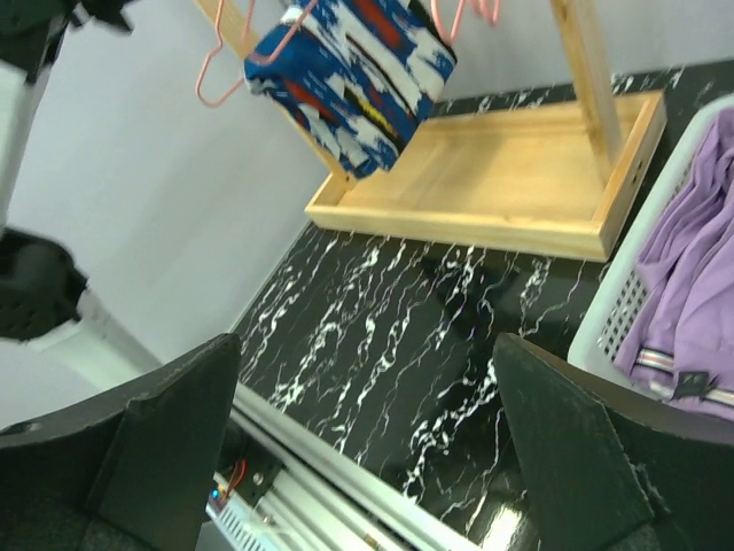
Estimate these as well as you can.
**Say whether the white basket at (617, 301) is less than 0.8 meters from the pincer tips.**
yes

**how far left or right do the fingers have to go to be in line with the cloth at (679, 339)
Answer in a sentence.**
The TCP must translate sideways to align with the cloth at (679, 339), by 0.271 meters right.

